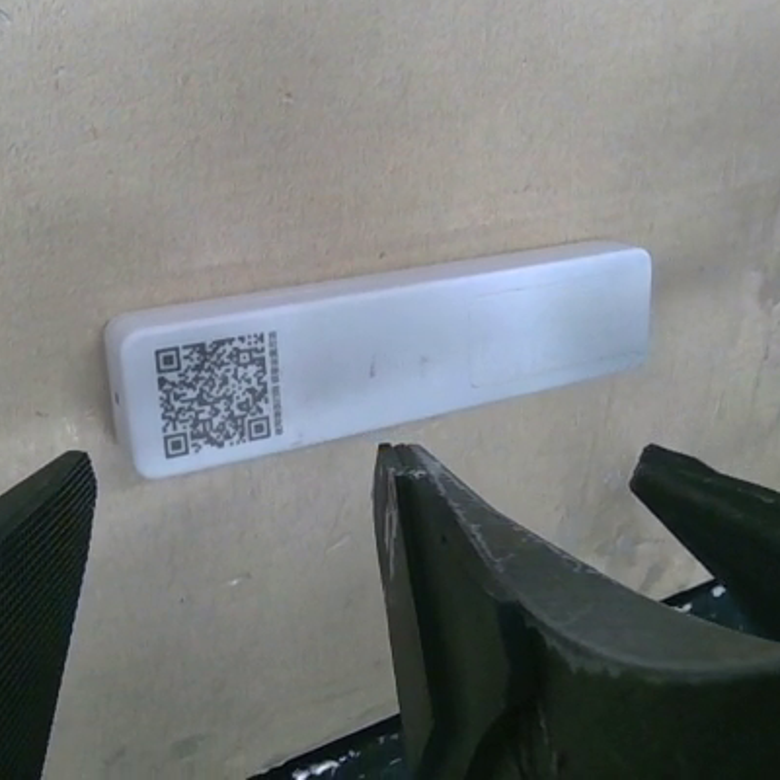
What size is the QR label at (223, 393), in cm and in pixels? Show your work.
True span ≈ 2.7 cm
Edge pixels: (161, 403), (279, 386)
Span in the image = √((279 − 161)² + (403 − 386)²) = 119 px
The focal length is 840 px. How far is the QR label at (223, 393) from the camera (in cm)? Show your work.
Distance from the camera = focal length × true span ÷ span in the image = 840 × 2.7 ÷ 119 = 19.1 cm
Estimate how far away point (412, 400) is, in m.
0.207
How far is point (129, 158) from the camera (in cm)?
19.0
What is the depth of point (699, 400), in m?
0.279
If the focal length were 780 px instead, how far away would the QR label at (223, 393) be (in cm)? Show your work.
Distance from the camera = focal length × true span ÷ span in the image = 780 × 2.7 ÷ 119 = 17.7 cm
